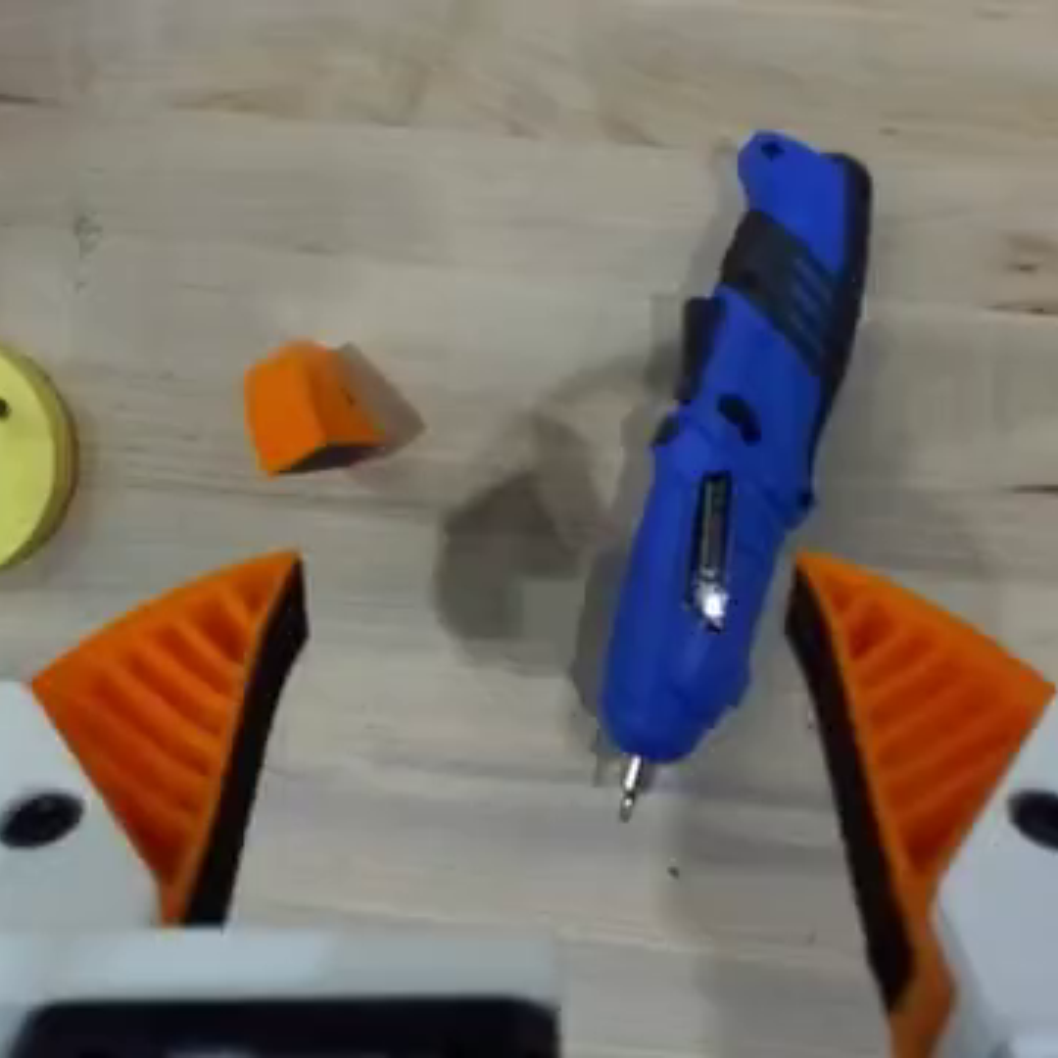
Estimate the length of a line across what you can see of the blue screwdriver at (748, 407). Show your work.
True span ≈ 20.1 cm
Opposite edges: (662, 761), (812, 151)
Span in the image = sqrt((812 - 662)^2 + (761 - 151)^2) = 628 px
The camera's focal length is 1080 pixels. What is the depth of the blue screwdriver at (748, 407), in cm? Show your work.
Depth = focal length * true span / span in the image = 1080 * 20.1 / 628 = 34.6 cm
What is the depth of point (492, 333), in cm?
38.3
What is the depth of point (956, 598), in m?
0.381
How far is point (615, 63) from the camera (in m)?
0.373
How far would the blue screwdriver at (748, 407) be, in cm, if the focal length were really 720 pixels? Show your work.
Depth = focal length * true span / span in the image = 720 * 20.1 / 628 = 23.0 cm
